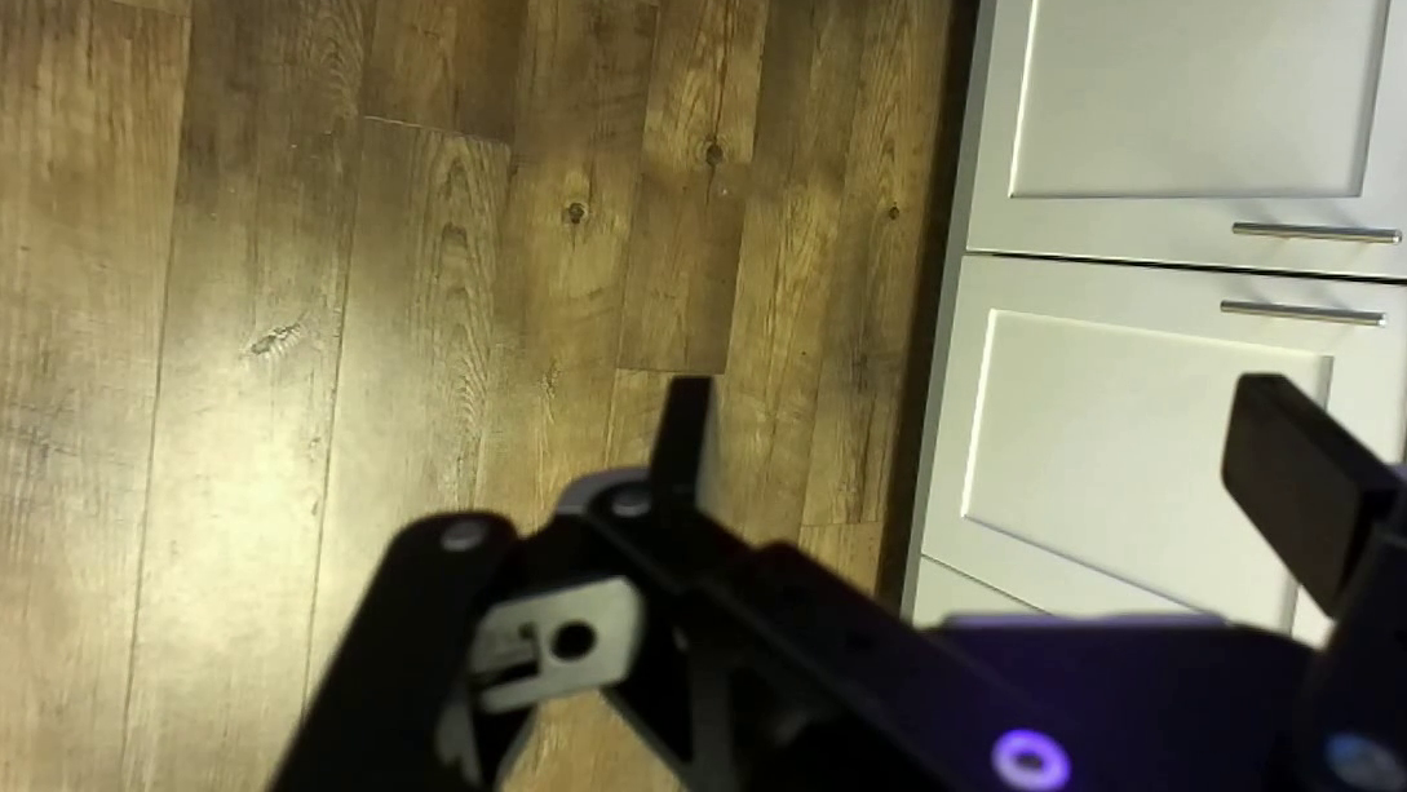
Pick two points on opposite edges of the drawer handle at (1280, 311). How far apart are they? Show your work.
Real size ~ 15.3 cm
Opposite edges: (1220, 306), (1386, 320)
Apparent size = sqrt((1386 - 1220)**2 + (320 - 306)**2) = 167 px
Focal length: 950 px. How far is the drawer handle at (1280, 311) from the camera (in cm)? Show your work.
Distance = focal length * real size / apparent size = 950 * 15.3 / 167 = 87.0 cm
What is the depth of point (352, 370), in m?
1.000
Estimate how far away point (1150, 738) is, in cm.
8.3
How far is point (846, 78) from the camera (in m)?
1.307
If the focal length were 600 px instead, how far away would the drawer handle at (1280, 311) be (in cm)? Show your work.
Distance = focal length * real size / apparent size = 600 * 15.3 / 167 = 55.0 cm
